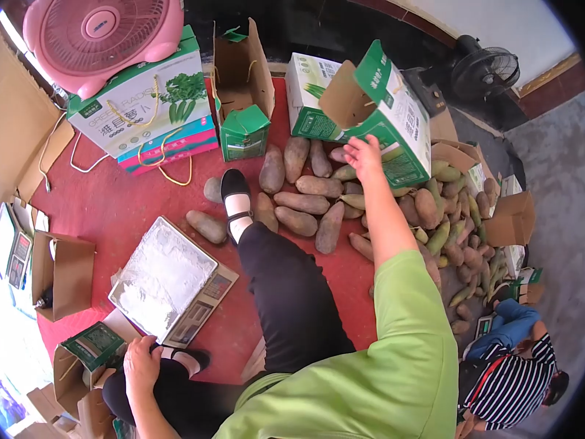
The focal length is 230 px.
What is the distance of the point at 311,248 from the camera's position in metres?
0.765

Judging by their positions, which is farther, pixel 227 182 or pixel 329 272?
pixel 329 272

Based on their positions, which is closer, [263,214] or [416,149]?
[416,149]

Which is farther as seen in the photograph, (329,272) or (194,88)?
(329,272)

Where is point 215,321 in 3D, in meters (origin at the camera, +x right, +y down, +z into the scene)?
(-0.250, 0.342, 0.660)

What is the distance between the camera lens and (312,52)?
0.734m

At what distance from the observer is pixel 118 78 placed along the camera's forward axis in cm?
30.9

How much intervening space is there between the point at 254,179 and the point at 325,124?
0.980ft

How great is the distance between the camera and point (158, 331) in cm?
52.4

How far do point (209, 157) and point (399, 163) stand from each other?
60.8 centimetres

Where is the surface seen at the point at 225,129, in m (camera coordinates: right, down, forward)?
(-0.163, -0.224, 0.509)

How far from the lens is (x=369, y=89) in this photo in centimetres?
43.3

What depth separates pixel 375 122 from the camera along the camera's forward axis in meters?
0.465

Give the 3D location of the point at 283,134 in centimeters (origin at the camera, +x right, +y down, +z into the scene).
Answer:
(-3.1, -31.6, 79.3)

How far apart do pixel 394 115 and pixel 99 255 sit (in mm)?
1035

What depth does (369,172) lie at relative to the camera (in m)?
0.430

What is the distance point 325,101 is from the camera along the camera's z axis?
0.530 metres

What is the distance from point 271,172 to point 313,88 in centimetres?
31.0

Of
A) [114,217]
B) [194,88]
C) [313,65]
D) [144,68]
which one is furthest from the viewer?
[313,65]

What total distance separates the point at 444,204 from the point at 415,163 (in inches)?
14.57

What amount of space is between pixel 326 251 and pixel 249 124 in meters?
0.455

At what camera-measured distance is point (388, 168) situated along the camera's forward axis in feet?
1.877

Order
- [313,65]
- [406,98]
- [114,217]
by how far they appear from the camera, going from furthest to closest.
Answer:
[313,65] → [114,217] → [406,98]
